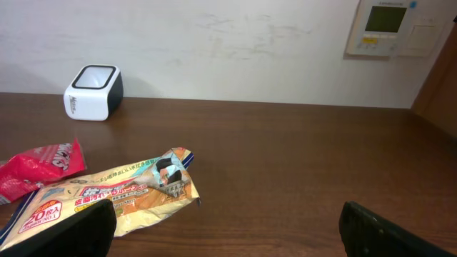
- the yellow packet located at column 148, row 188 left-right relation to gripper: left
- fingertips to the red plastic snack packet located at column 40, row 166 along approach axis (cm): 17.1
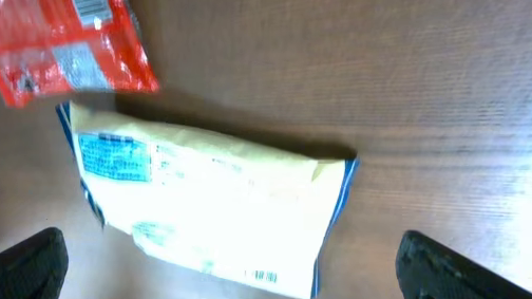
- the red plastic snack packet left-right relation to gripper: left
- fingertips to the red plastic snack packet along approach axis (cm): 16.3
